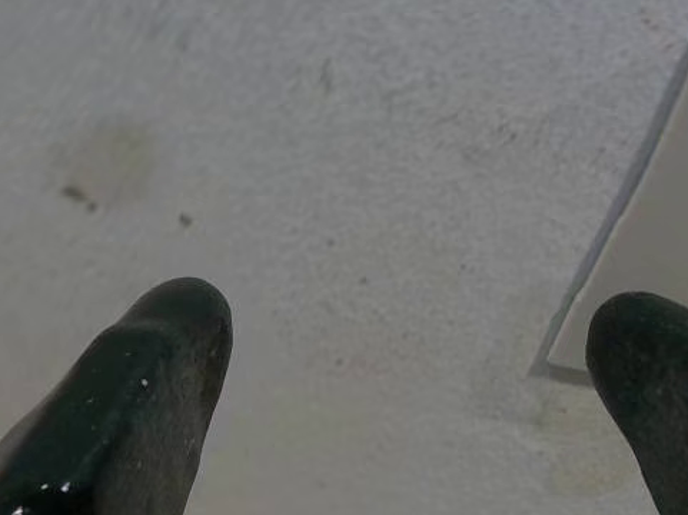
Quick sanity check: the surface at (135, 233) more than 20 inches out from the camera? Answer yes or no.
No
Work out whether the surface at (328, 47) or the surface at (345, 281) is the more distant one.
surface at (345, 281)
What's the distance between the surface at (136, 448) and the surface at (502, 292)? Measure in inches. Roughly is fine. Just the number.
6
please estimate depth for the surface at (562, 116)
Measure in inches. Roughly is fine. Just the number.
7
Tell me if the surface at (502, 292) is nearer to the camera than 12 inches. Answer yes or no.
Yes
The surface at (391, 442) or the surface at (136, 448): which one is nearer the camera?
surface at (136, 448)
